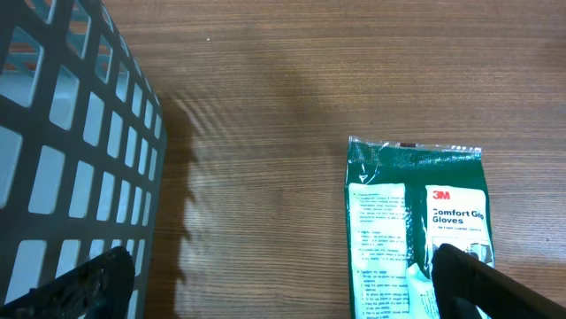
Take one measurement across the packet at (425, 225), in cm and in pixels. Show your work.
Physical size ≈ 13.2 cm
Endpoints: (347, 228), (489, 223)
Size in pixels = √((489 − 347)² + (228 − 223)²) = 142 px
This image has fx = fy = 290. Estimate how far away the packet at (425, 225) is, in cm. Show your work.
Depth = focal length × physical size / size in pixels = 290 × 13.2 / 142 = 27.0 cm
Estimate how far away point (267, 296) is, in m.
0.256
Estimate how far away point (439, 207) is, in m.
0.263
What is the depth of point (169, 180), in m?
0.286
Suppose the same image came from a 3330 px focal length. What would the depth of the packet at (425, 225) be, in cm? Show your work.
Depth = focal length × physical size / size in pixels = 3330 × 13.2 / 142 = 309.5 cm
